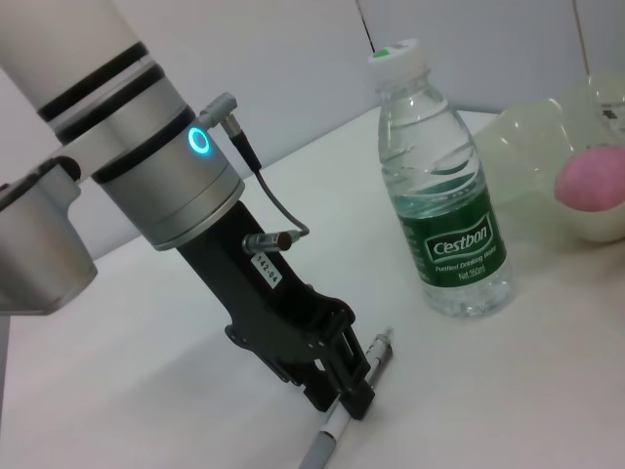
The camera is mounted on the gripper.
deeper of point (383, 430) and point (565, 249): point (565, 249)
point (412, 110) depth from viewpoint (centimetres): 33.6
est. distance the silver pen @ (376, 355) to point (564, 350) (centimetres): 11.2
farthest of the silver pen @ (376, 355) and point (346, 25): point (346, 25)
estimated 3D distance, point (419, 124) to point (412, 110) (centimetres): 0.9
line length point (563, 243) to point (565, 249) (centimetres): 0.8
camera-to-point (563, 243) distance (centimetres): 42.1
